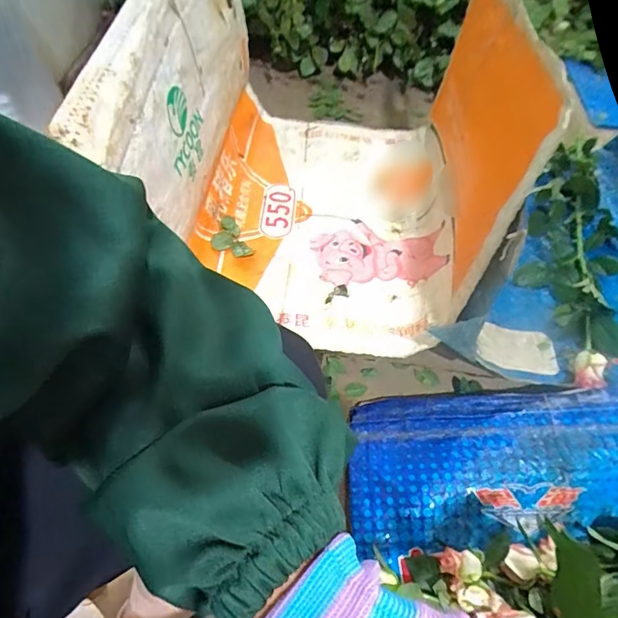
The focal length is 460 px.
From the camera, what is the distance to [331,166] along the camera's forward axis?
100.1 centimetres

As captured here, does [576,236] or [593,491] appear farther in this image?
[576,236]

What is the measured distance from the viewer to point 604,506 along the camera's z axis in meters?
0.626

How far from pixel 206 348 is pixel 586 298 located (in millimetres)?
723

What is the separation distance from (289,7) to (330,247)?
0.843 metres

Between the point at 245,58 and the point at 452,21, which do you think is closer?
the point at 245,58

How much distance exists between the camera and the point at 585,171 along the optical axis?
0.983 meters

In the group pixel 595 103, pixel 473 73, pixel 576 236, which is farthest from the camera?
pixel 595 103

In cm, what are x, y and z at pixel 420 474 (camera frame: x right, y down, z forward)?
(15.2, 22.7, 62.6)

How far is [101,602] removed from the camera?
527mm

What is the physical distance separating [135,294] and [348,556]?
0.147 m

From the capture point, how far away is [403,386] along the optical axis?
2.509 feet

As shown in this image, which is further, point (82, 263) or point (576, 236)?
point (576, 236)

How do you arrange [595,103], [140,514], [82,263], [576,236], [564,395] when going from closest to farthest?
[140,514]
[82,263]
[564,395]
[576,236]
[595,103]

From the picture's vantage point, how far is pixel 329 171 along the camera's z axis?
990 mm

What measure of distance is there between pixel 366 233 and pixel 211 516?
732 millimetres

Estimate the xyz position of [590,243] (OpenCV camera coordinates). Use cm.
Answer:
(50.3, -11.5, 86.0)

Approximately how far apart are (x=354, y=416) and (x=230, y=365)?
52.2cm

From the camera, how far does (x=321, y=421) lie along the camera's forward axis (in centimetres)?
21.4

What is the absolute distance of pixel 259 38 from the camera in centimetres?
146.8

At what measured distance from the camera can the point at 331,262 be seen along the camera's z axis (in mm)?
793

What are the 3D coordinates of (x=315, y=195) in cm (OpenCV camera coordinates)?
(1.2, -22.8, 94.8)

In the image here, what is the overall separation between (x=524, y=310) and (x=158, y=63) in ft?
2.151
